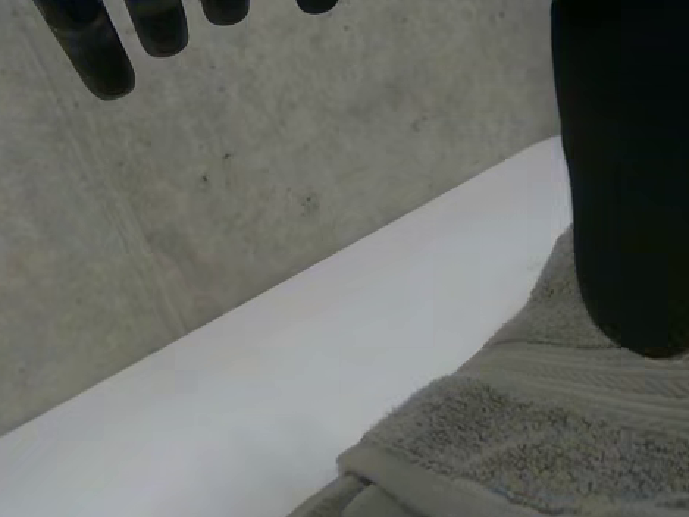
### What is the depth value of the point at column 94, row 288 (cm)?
around 61.0cm

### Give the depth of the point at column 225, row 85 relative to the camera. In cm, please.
around 67.2cm

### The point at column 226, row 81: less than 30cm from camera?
no

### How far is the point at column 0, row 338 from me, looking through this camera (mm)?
around 568mm

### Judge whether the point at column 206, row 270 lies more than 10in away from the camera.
yes

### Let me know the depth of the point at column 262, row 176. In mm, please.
around 698mm

